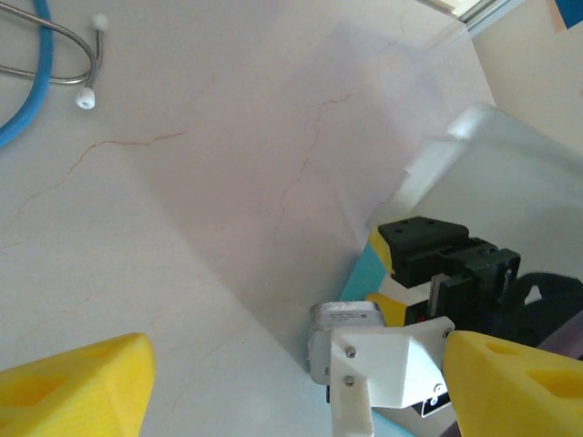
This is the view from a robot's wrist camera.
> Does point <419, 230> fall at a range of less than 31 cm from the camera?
Yes
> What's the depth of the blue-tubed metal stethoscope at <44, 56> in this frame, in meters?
Approximately 0.237 m.
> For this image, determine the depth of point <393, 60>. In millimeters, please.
Depth: 514 mm.
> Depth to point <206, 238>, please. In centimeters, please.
Estimated at 27.5 cm.
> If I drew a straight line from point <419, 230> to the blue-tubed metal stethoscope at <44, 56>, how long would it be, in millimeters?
275 mm or so.
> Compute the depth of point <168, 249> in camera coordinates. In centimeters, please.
About 25.7 cm from the camera.
